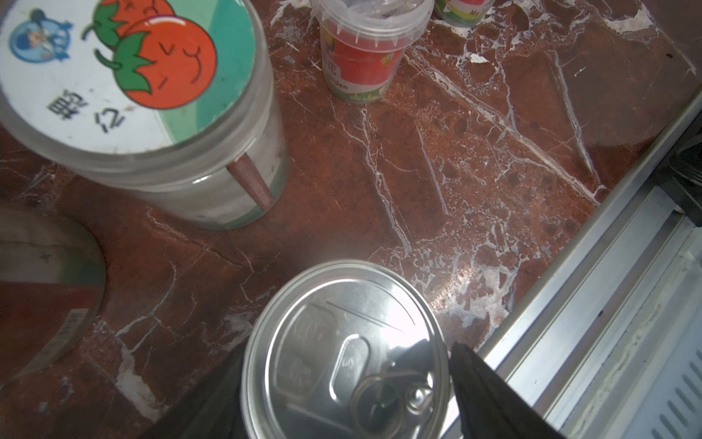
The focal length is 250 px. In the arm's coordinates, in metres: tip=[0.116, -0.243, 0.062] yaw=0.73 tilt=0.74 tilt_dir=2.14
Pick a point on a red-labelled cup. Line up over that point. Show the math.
Red-labelled cup: at (361, 57)
Going straight down, the gripper lands at: (336, 333)
Offset right in the picture ≈ 0.008 m
Offset up in the picture ≈ 0.143 m
Picture right, in the arm's axes = (cos(yaw), sin(yaw)) = (cos(0.73), sin(0.73)) = (0.745, 0.667)
Picture up, in the arm's axes = (-sin(yaw), cos(yaw)) = (-0.667, 0.745)
Move = offset right × picture right + offset up × picture up = 0.008 × (0.745, 0.667) + 0.143 × (-0.667, 0.745) = (-0.089, 0.112) m
Target = tip + move = (0.116, -0.243) + (-0.089, 0.112) = (0.027, -0.131) m
Distance to move = √((-0.089)² + 0.112²) = 0.143 m
Lined up already (within 0.02 m)? 0.143 ≥ 0.02, so no
